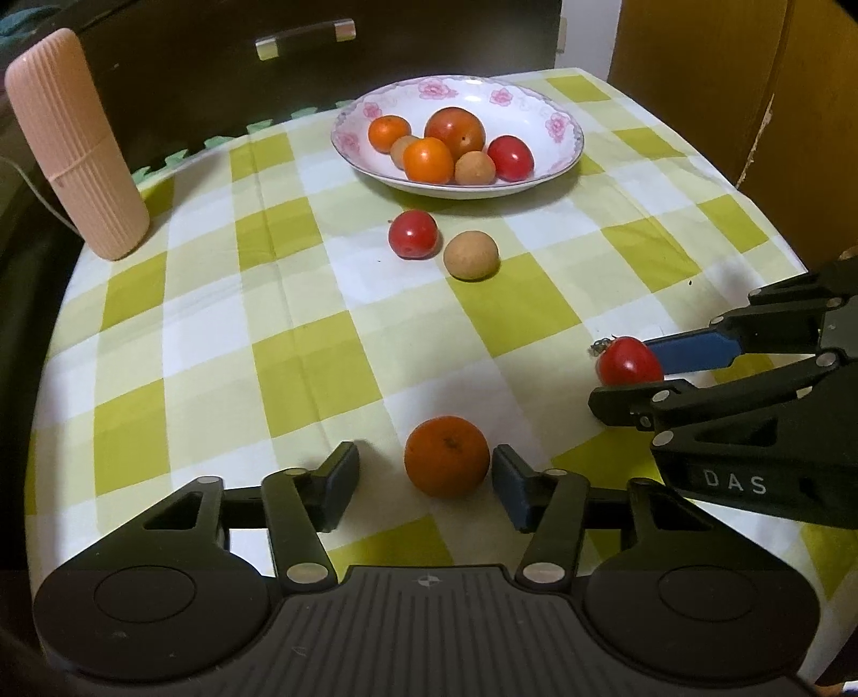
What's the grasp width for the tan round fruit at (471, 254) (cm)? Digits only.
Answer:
3.1
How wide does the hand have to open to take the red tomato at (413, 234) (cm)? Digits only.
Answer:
3.0
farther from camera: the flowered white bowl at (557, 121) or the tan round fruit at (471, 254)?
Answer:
flowered white bowl
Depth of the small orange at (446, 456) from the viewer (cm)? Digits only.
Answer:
13.9
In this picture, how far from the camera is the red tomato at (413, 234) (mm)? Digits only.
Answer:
215
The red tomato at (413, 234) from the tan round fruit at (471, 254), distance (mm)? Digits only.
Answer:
35
